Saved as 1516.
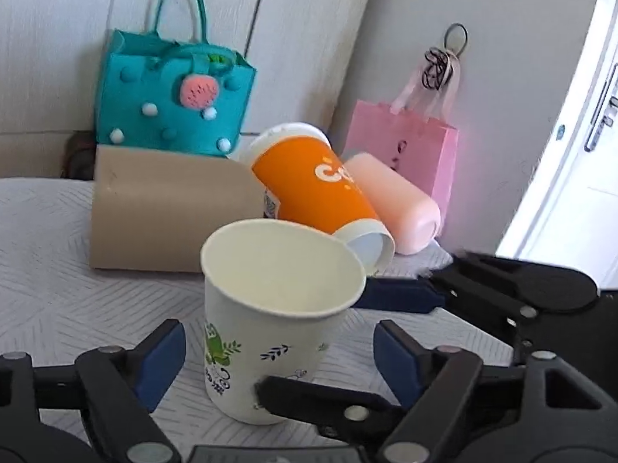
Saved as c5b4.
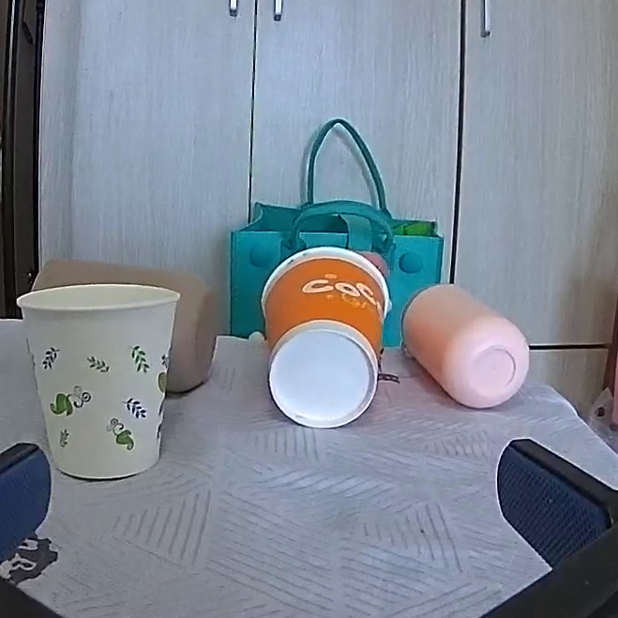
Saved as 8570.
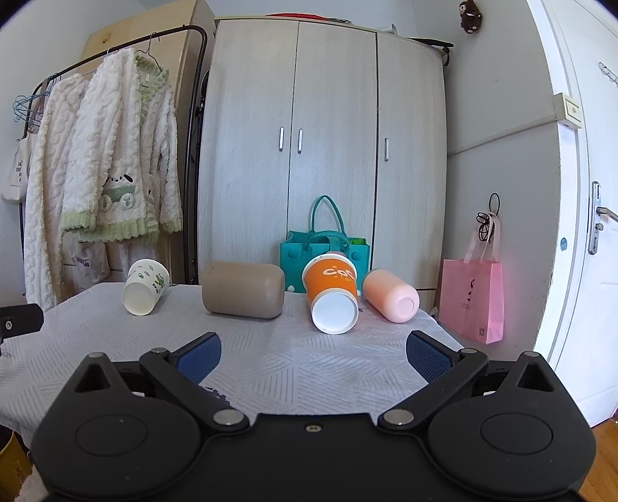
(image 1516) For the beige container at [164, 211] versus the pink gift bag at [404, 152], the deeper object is the pink gift bag.
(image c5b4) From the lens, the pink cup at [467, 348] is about 40.1cm away.
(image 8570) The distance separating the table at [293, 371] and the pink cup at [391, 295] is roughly 18.8cm.
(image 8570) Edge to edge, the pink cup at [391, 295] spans 5.8cm.
